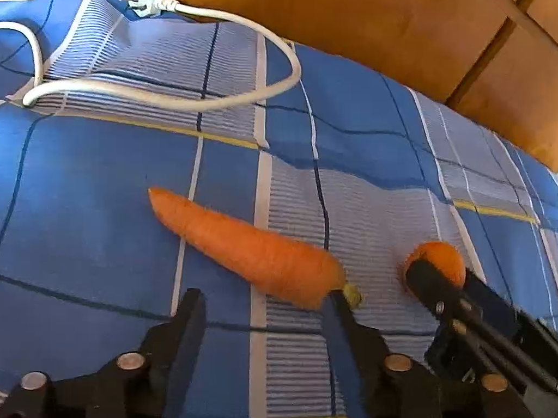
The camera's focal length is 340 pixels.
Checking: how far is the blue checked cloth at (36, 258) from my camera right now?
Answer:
around 13.2 cm
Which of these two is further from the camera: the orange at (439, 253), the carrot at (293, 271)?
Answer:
the orange
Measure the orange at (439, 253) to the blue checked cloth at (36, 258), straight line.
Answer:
around 21.6 cm
